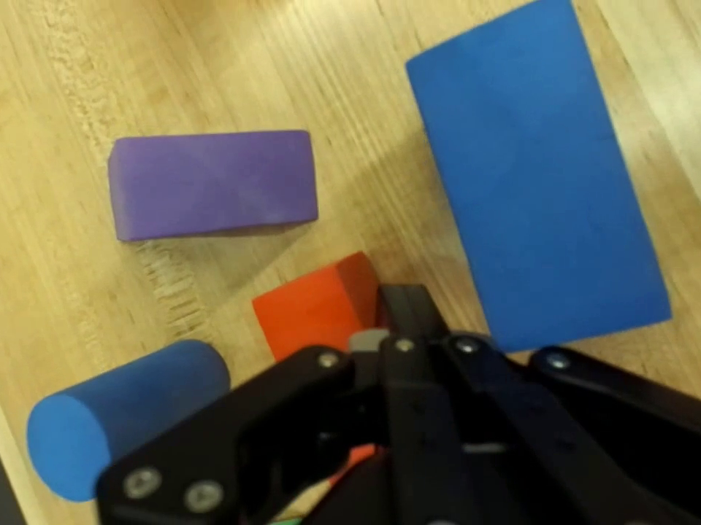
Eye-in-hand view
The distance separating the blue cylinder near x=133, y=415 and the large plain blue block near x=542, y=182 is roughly 151 millimeters.
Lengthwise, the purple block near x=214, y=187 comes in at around 78 millimeters.
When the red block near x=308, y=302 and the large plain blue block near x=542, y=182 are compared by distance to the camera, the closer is the large plain blue block.
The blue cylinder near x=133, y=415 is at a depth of 188 millimeters.
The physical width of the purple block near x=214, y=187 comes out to 38 millimeters.
